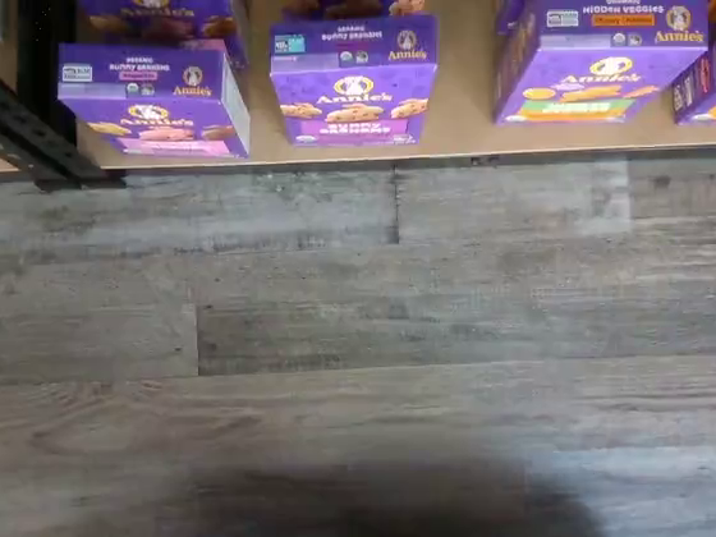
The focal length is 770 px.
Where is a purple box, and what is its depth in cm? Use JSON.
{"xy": [160, 101], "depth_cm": 64.9}
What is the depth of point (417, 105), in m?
0.717
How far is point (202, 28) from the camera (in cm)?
74.0
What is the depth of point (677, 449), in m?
0.856
